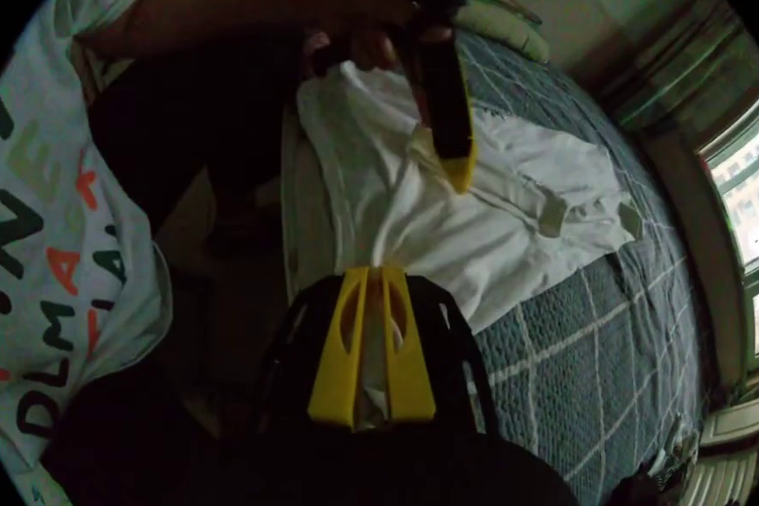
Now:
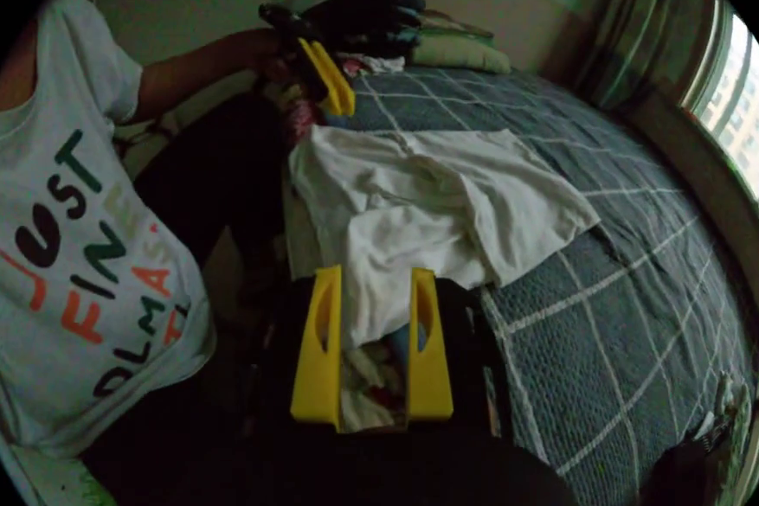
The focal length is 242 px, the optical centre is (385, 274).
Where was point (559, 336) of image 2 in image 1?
[571, 366]
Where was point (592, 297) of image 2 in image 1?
[601, 327]
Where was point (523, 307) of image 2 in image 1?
[550, 335]
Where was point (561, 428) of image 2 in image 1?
[555, 457]
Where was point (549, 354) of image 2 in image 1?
[561, 385]
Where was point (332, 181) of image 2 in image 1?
[363, 134]
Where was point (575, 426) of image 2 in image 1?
[565, 455]
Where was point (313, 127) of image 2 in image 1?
[344, 60]
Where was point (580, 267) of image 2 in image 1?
[596, 294]
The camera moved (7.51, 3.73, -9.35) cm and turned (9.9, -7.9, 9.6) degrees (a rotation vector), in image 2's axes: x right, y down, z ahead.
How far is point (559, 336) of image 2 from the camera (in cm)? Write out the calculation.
Match in image 1: (571, 366)
Lens distortion: too large to triangulate
Depth by eye ~ 32.2 cm
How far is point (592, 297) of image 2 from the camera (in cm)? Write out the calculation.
Match in image 1: (601, 327)
Lens distortion: too large to triangulate
Depth by eye ~ 36.3 cm
